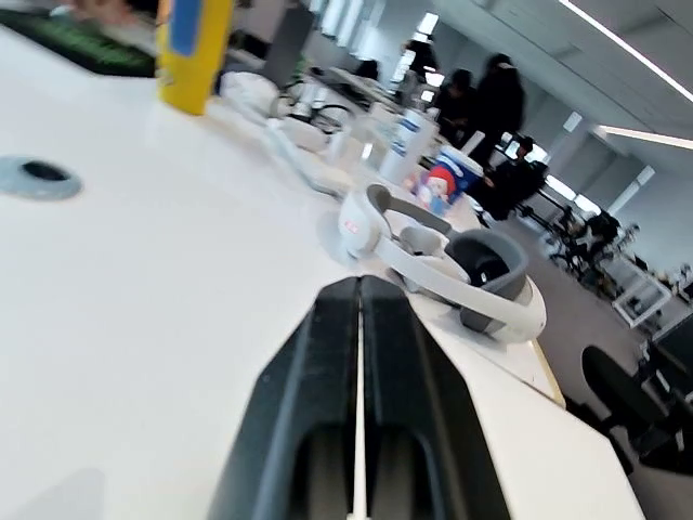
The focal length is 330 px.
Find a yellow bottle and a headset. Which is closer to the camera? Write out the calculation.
Yellow bottle: at (193, 26), depth: about 42.9 cm
Headset: at (501, 298), depth: about 37.5 cm
Compare the depths: 37.5 < 42.9
Closer to the camera: headset
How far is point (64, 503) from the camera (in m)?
0.126
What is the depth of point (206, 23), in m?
0.437
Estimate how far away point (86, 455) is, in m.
0.141
